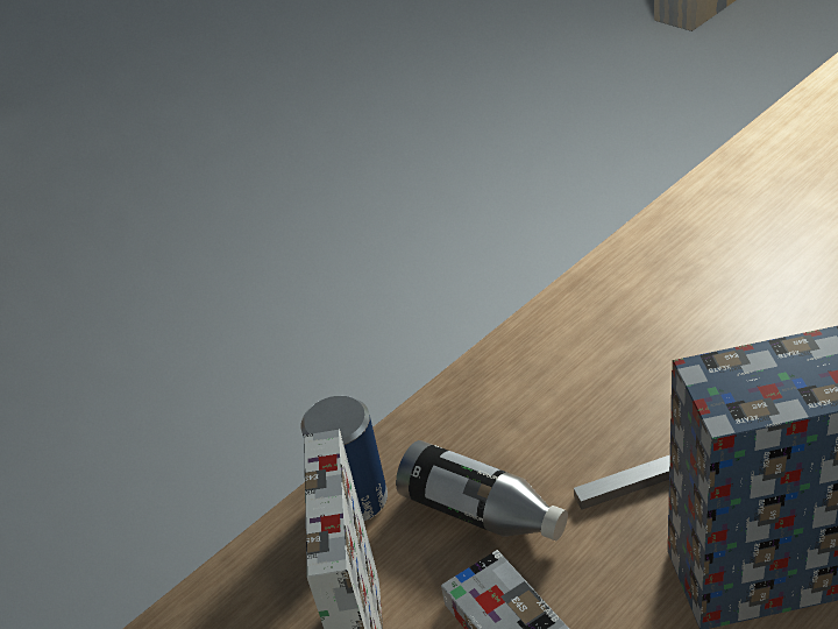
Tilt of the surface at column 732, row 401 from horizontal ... 0°
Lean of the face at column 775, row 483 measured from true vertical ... 0°
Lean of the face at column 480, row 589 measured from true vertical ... 90°
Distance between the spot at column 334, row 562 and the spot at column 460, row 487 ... 26.2 centimeters
